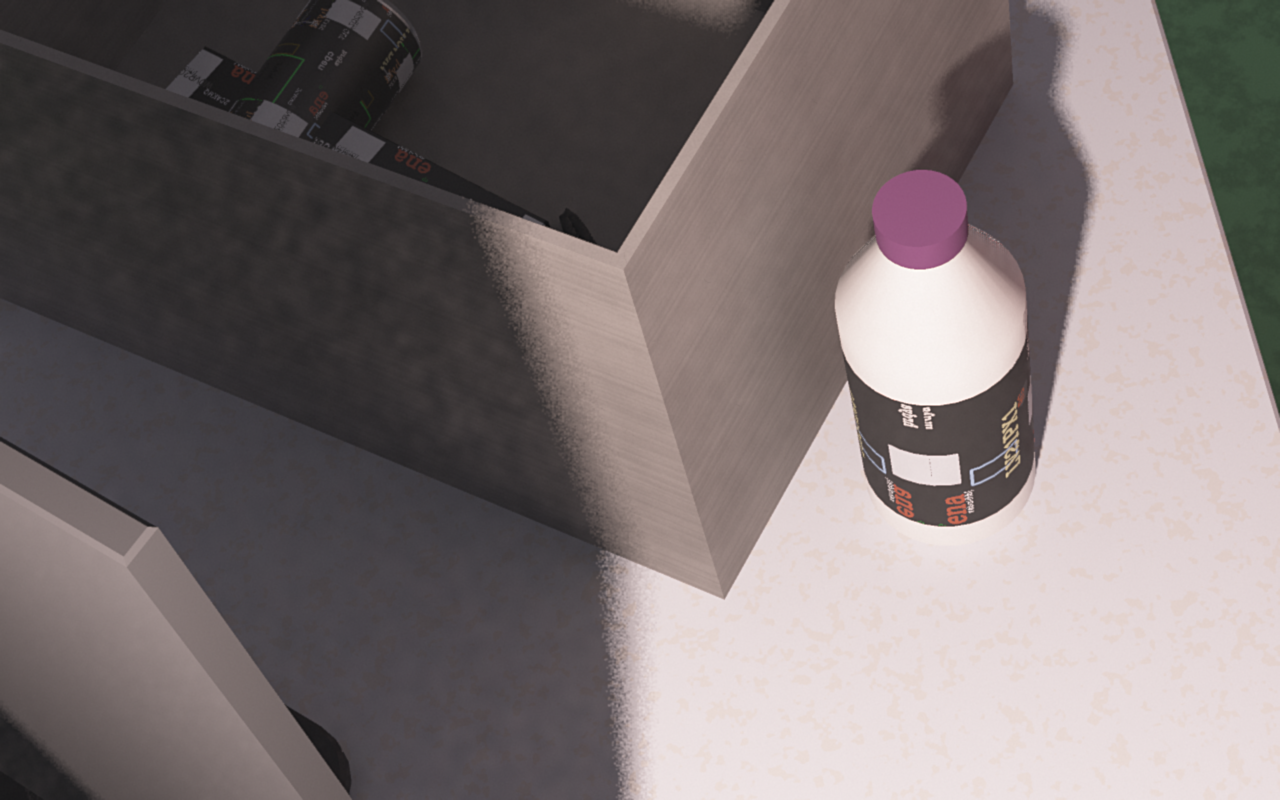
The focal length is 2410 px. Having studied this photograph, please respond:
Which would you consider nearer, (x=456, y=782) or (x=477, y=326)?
(x=477, y=326)

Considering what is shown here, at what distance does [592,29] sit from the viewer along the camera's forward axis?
3.437 ft

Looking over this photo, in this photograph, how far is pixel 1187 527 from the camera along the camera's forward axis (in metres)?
0.881

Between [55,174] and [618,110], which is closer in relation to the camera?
[55,174]

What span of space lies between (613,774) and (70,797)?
22.8 centimetres

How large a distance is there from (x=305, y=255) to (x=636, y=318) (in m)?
0.146

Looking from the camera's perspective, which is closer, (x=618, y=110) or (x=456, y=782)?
(x=456, y=782)

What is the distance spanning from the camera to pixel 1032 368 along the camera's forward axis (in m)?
0.926

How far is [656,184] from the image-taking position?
3.276ft

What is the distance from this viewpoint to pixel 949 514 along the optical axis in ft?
2.862

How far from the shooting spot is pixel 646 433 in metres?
0.804

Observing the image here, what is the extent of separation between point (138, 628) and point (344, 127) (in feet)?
1.943

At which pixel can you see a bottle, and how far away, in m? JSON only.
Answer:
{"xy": [938, 366], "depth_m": 0.790}

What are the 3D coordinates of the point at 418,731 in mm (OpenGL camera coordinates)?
(-82, -123, -890)

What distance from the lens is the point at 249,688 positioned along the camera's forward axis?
425mm

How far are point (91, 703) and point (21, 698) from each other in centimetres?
7.1

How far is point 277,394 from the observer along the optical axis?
95.5cm

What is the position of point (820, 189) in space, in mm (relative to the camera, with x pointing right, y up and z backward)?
(63, 73, -837)
